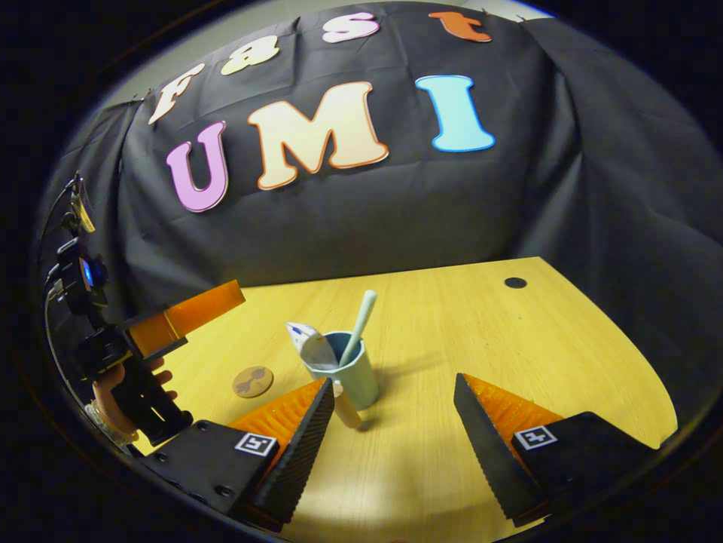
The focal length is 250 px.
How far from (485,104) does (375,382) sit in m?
0.772

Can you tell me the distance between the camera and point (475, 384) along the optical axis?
11.5cm

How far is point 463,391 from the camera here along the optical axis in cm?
12.0

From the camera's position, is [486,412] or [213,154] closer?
[486,412]

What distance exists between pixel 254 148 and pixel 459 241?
2.238 feet

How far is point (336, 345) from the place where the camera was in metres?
0.309

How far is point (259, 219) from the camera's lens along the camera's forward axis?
27.06 inches

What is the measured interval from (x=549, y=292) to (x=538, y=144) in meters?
0.484

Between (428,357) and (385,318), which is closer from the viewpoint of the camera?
(428,357)

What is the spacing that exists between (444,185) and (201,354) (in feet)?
2.535

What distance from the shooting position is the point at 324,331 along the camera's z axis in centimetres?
47.0

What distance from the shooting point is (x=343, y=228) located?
66.9cm

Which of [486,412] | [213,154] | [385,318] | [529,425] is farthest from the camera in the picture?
[213,154]

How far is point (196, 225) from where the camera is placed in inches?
26.37

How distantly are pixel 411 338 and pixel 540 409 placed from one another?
31.9 centimetres

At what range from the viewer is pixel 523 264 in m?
0.550

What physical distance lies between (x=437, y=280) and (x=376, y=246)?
208 millimetres

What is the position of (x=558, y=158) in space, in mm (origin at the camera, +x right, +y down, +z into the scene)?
(556, -388, 456)

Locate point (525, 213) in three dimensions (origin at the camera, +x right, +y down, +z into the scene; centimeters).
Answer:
(46.7, -19.9, 56.7)

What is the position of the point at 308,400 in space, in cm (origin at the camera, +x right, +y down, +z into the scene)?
(-3.2, 8.0, 11.4)

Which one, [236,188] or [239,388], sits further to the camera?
[236,188]

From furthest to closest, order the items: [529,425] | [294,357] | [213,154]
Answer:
[213,154] → [294,357] → [529,425]

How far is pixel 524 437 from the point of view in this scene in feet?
0.177
